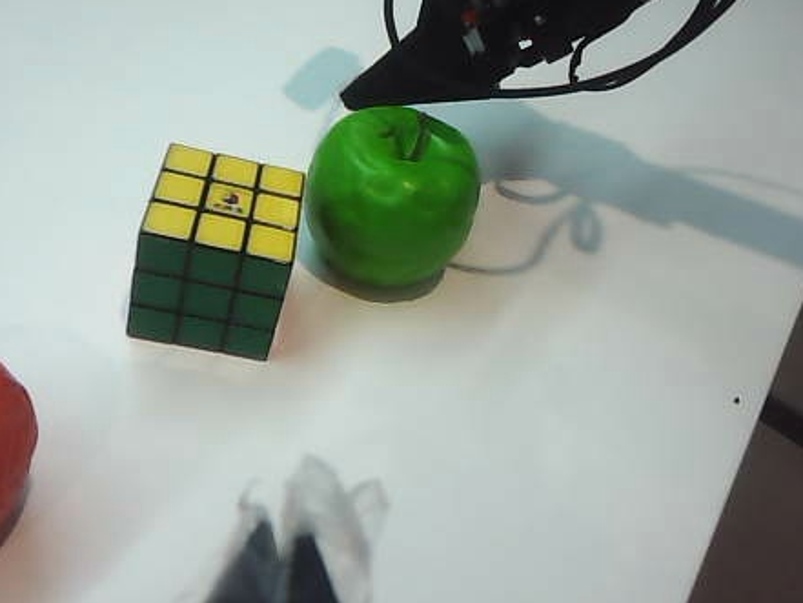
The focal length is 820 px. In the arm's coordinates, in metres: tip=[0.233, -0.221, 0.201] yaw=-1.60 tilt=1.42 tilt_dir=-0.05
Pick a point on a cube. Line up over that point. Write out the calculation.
Cube: pixel (221, 224)
Where the gripper would land: below the picture
Gap right in the picture ≈ -0.026 m
Gap up in the picture ≈ 0.190 m
Picture right, in the arm's axes = (cos(yaw), sin(yaw)) = (cos(-1.60), sin(-1.60)) = (-0.029, -1.000)
Picture up, in the arm's axes = (-sin(yaw), cos(yaw)) = (1.000, -0.029)
Move = gap right * picture right + gap up * picture up = -0.026 * (-0.029, -1.000) + 0.190 * (1.000, -0.029) = (0.191, 0.020) m
Goal = tip + move = (0.233, -0.221) + (0.191, 0.020) = (0.424, -0.201) m
Distance to move = sqrt(0.191^2 + 0.020^2) = 0.192 m
Lined up before the move (within 0.02 m)? 0.192 >= 0.02, so no
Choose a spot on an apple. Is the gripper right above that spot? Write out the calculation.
Apple: pixel (394, 184)
Where the gripper would land: below the picture
Gap right in the picture ≈ 0.040 m
Gap up in the picture ≈ 0.234 m
Picture right, in the arm's axes = (cos(yaw), sin(yaw)) = (cos(-1.60), sin(-1.60)) = (-0.029, -1.000)
Picture up, in the arm's axes = (-sin(yaw), cos(yaw)) = (1.000, -0.029)
Move = gap right * picture right + gap up * picture up = 0.040 * (-0.029, -1.000) + 0.234 * (1.000, -0.029) = (0.233, -0.047) m
Goal = tip + move = (0.233, -0.221) + (0.233, -0.047) = (0.466, -0.268) m
Distance to move = sqrt(0.233^2 + (-0.047)^2) = 0.238 m
Lined up (within 0.02 m)? 0.238 >= 0.02, so no
